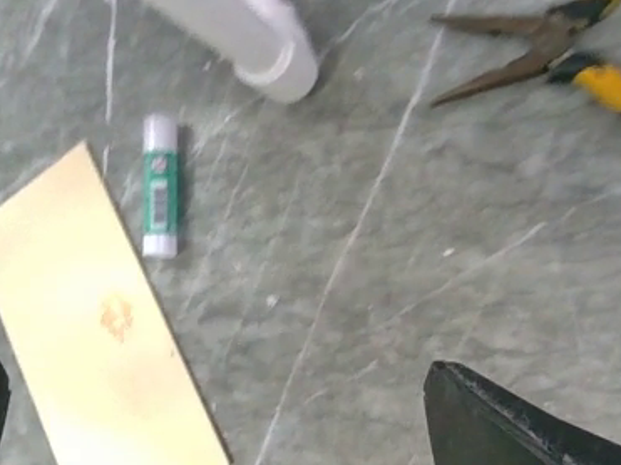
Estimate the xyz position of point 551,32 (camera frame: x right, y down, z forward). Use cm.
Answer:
(11.2, -9.4, 36.1)

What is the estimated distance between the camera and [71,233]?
1.473 ft

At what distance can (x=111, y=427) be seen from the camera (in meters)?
0.421

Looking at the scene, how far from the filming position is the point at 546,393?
350 millimetres

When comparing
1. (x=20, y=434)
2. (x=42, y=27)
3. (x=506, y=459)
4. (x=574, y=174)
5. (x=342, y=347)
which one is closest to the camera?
(x=506, y=459)

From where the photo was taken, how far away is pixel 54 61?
0.473 m

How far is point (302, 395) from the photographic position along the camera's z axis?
389 millimetres

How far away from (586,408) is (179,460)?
0.217 metres

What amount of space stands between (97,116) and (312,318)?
19.2cm

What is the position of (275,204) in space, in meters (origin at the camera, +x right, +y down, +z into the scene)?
(-0.021, -0.015, 0.409)

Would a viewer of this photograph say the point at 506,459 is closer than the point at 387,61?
Yes

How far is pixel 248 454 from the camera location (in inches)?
15.53

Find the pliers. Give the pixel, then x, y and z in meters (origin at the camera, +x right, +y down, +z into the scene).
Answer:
(568, 45), at (0.119, -0.087, 0.358)

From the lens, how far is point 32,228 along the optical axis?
1.510 ft

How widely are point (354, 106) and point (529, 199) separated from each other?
104 mm

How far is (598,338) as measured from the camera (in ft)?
1.135

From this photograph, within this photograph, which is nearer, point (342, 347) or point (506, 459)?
point (506, 459)

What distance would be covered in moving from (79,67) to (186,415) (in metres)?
0.234
